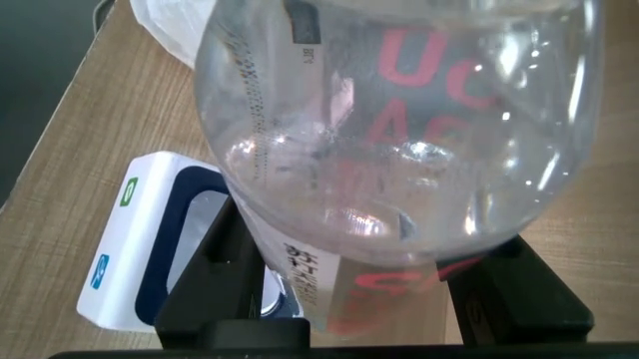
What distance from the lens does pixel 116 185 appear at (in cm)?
22.3

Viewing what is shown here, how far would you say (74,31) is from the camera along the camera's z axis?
2.321ft

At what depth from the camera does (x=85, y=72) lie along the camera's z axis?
0.222 metres

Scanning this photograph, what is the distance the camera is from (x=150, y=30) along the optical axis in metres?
0.240

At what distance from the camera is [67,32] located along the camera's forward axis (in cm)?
69.9
